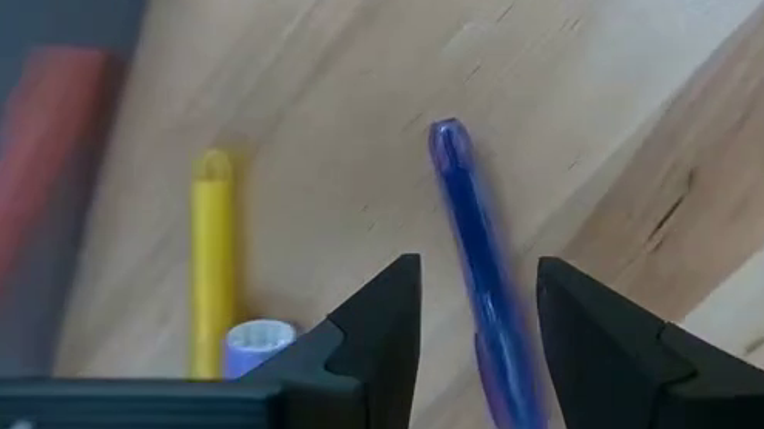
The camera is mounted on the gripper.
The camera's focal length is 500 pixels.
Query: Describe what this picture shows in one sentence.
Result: Two black gripper fingers are on either side of a dark blue marker-like stick on a wooden surface, with a yellow stick and a lavender cylinder to the left and a blurry red object at the left edge.
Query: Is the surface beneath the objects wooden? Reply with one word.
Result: Yes
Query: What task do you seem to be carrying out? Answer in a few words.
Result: Picking up a blue marker
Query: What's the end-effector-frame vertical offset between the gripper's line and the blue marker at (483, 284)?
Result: Down 8 millimeters.
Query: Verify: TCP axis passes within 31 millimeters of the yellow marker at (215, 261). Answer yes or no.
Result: No.
